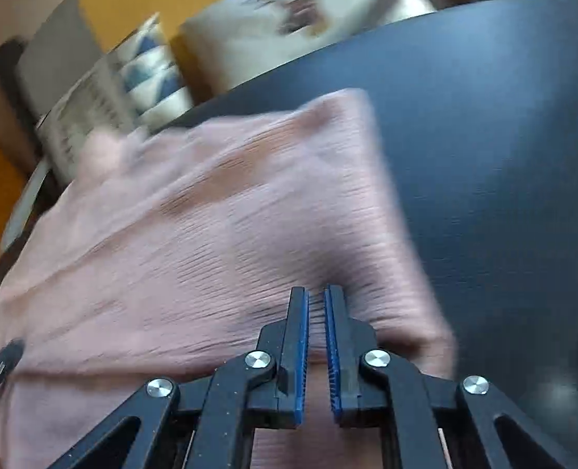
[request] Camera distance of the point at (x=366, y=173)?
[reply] 15.3 cm
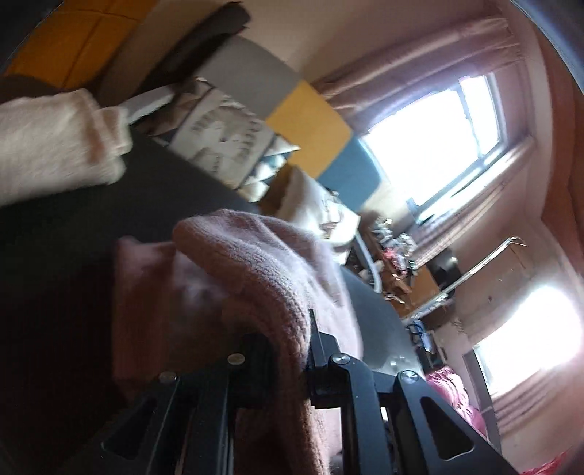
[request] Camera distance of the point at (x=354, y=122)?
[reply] 101.3 cm
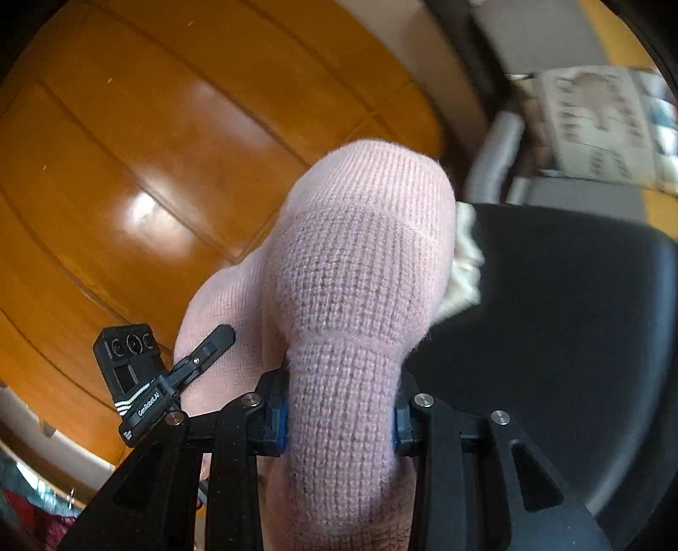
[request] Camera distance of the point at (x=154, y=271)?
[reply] 63.3 cm
